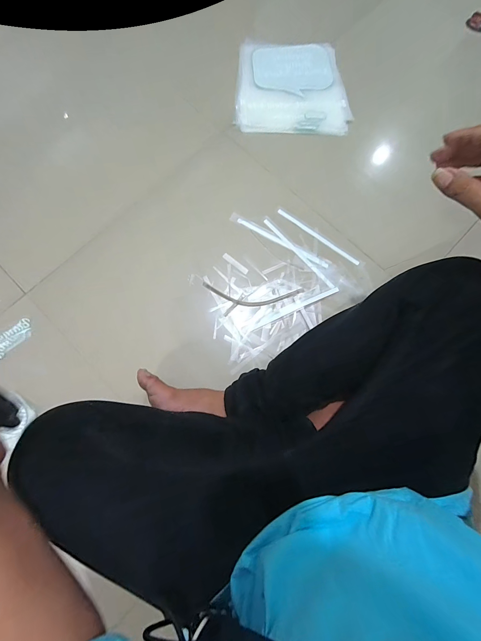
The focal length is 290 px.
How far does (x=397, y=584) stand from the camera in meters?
0.238

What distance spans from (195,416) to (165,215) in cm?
46.3

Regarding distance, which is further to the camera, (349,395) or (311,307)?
(311,307)

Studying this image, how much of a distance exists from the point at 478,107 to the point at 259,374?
1.029 m

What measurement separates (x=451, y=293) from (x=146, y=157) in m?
0.693

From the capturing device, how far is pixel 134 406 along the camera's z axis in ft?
1.405

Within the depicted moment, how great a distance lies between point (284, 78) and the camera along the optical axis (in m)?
0.725

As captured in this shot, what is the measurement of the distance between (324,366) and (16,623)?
1.424ft

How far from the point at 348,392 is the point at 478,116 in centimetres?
98.2

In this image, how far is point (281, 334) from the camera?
2.037 feet

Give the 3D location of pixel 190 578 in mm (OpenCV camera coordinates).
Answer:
(-62, 320, 360)

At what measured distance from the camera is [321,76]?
2.371 feet

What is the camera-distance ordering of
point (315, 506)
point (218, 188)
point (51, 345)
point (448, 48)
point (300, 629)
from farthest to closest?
point (448, 48)
point (218, 188)
point (51, 345)
point (315, 506)
point (300, 629)

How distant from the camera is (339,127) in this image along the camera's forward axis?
2.347 ft

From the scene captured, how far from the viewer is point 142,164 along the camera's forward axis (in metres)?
0.698

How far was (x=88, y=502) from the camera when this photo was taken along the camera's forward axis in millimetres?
368

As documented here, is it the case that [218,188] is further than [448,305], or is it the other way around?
[218,188]

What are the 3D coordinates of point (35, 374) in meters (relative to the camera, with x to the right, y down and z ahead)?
(-0.417, 0.110, 0.590)

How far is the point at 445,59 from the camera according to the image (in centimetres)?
91.9

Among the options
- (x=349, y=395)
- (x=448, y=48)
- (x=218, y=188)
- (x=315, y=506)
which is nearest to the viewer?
(x=315, y=506)

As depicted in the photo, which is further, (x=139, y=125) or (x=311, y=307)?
(x=139, y=125)

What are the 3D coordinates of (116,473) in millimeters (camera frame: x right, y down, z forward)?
(-167, 207, 392)

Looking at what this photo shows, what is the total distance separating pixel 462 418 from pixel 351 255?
0.398 meters
